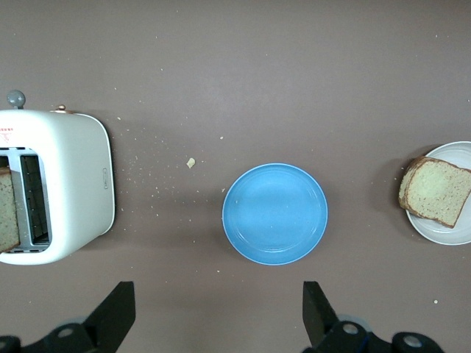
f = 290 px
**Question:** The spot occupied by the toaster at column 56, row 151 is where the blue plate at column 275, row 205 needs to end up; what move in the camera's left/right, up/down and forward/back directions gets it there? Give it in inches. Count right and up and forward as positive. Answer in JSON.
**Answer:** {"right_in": -12.6, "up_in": 3.5, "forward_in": -6.5}

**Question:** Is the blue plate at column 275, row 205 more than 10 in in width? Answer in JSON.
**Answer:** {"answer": false}

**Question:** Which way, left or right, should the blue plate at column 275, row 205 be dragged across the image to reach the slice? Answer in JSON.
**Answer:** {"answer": "right"}

